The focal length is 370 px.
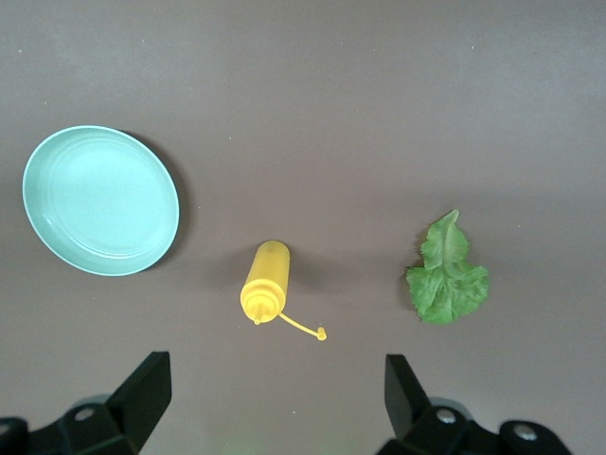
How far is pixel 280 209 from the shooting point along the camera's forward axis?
49.8 centimetres

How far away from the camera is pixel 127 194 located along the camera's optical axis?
1.590 ft

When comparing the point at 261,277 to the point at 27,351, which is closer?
the point at 261,277

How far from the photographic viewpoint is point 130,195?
1.592ft

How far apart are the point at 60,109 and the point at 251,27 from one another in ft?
0.860

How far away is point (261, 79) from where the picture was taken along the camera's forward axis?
0.449 metres

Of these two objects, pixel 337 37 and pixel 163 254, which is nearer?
pixel 337 37

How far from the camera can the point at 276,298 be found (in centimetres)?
38.0

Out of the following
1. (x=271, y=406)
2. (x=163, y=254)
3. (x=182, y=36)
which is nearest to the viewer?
(x=182, y=36)

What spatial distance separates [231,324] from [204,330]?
0.143 ft

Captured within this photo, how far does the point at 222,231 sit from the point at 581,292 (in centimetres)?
53.6

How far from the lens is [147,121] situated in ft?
1.517

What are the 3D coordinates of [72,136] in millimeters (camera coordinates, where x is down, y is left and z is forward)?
(-114, 289, 451)

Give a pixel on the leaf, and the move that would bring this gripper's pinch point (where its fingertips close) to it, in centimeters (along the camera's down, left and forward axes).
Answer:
(447, 283), offset (1.9, -21.4, 35.9)

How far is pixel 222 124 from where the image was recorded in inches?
18.28

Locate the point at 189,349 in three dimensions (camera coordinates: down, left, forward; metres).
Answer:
(0.185, 0.178, 0.563)

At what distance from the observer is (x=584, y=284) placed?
537 millimetres

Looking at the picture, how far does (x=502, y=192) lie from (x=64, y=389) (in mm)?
726
